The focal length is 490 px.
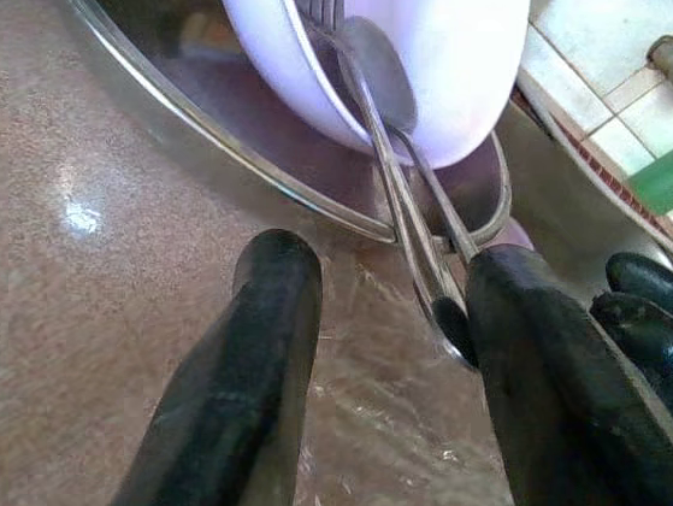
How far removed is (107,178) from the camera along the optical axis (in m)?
0.117

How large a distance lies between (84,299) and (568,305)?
0.295 feet

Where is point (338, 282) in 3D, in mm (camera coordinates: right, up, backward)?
(1, -9, -147)

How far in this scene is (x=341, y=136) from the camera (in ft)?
0.521

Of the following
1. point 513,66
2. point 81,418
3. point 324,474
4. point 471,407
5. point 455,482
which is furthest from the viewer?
point 513,66

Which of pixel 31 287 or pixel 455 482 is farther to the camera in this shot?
pixel 455 482

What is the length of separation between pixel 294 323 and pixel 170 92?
0.058m

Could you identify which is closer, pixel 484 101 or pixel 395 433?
pixel 395 433

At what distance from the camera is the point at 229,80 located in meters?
0.160

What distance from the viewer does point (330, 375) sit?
5.00 inches

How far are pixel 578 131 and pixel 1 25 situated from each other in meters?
0.535

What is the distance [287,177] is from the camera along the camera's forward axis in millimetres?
119

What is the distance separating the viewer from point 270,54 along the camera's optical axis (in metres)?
0.140

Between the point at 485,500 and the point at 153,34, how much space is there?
170 mm

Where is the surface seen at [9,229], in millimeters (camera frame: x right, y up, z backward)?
(-64, 5, -98)

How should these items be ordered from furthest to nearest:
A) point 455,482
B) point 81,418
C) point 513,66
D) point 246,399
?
point 513,66, point 455,482, point 81,418, point 246,399

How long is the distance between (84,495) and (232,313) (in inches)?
1.54

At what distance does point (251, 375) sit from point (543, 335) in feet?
0.134

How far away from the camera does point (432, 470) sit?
132 mm

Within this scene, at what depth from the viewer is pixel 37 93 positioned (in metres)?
0.117

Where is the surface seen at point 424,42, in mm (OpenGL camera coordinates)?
(39, 93, -212)

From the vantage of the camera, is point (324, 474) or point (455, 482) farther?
point (455, 482)

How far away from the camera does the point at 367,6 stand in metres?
0.206
